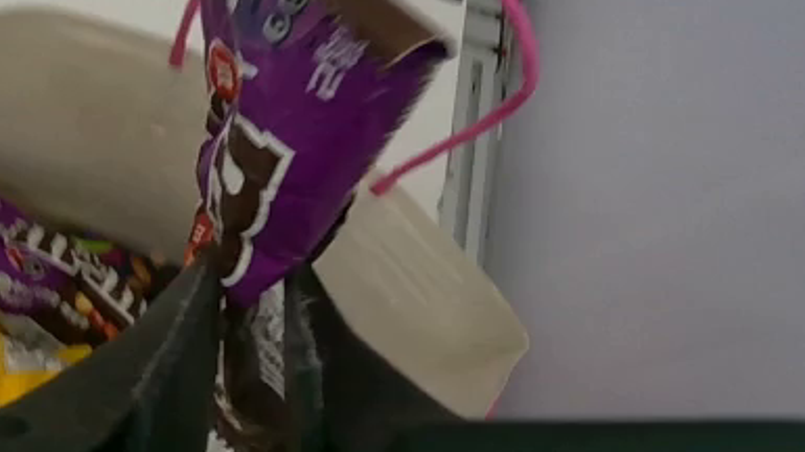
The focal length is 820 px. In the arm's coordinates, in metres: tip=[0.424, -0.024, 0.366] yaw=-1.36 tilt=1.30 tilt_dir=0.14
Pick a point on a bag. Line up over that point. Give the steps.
Bag: pixel (34, 101)
Going straight down, the gripper lands at: (250, 277)
Offset right in the image ~ -0.051 m
Offset up in the image ~ 0.090 m
Image right, in the arm's axes = (cos(yaw), sin(yaw)) = (cos(-1.36), sin(-1.36)) = (0.209, -0.978)
Image up, in the arm's axes = (-sin(yaw), cos(yaw)) = (0.978, 0.209)
Move = offset right * image right + offset up * image up = -0.051 * (0.209, -0.978) + 0.090 * (0.978, 0.209) = (0.077, 0.069) m
New position = tip + move = (0.424, -0.024) + (0.077, 0.069) = (0.501, 0.045) m
Distance to move = sqrt(0.077**2 + 0.069**2) = 0.103 m
Lined up before moving (within 0.02 m)? 0.103 >= 0.02, so no
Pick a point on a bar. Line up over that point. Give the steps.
Bar: pixel (285, 111)
Going straight down, the gripper lands at: (250, 277)
Offset right in the image ~ -0.006 m, ignoring height (the point only appears right of the landing spot because of the viewpoint)
Offset up in the image ~ 0.007 m
Image right, in the arm's axes = (cos(yaw), sin(yaw)) = (cos(-1.36), sin(-1.36)) = (0.209, -0.978)
Image up, in the arm's axes = (-sin(yaw), cos(yaw)) = (0.978, 0.209)
Move = offset right * image right + offset up * image up = -0.006 * (0.209, -0.978) + 0.007 * (0.978, 0.209) = (0.006, 0.007) m
New position = tip + move = (0.424, -0.024) + (0.006, 0.007) = (0.430, -0.017) m
Distance to move = sqrt(0.006**2 + 0.007**2) = 0.009 m
Lined up before moving (within 0.02 m)? 0.009 < 0.02, so yes
